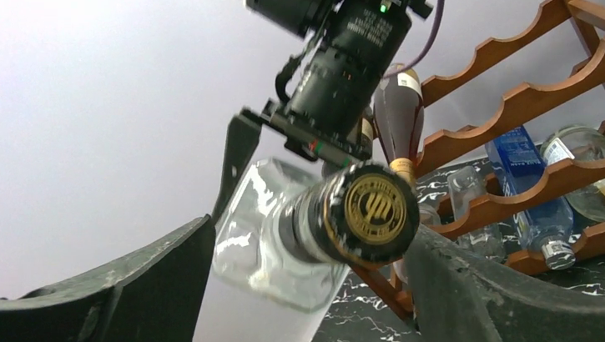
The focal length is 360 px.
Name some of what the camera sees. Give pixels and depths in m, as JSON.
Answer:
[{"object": "gold-printed cap", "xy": [373, 211], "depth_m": 0.109}]

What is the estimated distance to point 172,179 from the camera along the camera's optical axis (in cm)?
67.9

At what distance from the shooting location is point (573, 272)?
0.45m

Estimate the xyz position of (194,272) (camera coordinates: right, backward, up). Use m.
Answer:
(-0.038, -0.127, -0.036)

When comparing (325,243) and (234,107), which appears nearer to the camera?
(325,243)

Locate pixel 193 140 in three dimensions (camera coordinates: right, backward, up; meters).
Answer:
(-0.214, -0.717, 0.059)

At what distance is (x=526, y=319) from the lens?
0.206 ft

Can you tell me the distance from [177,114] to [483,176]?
0.62 meters

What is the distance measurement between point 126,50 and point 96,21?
0.07m

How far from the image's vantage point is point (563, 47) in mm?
605

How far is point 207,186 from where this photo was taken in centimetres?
71.2

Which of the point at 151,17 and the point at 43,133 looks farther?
the point at 151,17

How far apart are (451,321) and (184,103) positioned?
70.5 centimetres

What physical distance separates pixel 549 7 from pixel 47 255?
0.82 meters

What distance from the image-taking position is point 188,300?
0.12 meters

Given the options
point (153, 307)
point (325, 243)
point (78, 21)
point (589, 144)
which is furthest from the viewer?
point (78, 21)

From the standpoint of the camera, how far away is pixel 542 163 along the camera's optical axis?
0.55 m

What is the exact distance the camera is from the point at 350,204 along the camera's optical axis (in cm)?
10.9
